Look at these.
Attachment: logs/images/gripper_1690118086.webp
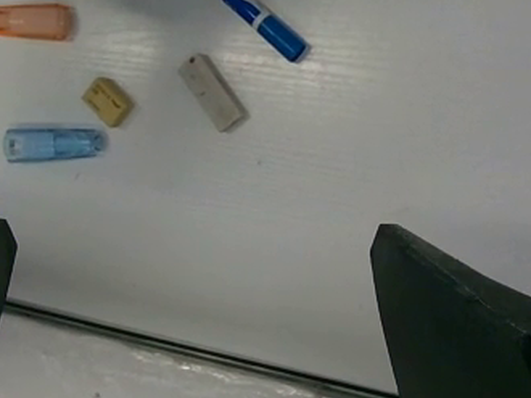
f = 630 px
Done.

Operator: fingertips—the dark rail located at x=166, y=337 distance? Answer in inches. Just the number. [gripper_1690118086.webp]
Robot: 13.2
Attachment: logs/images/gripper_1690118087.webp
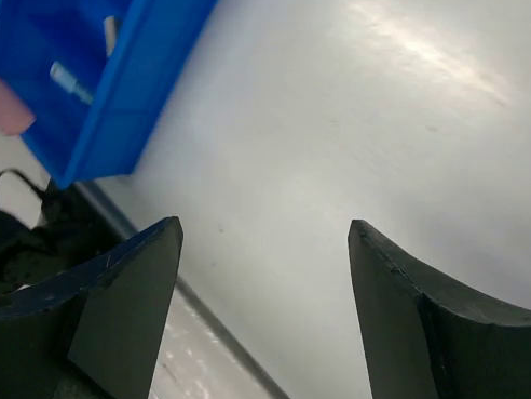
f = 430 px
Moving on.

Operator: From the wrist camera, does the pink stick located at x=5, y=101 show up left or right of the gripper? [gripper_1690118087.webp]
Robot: left
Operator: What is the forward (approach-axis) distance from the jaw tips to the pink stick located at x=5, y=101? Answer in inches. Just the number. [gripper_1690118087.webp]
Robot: 6.6
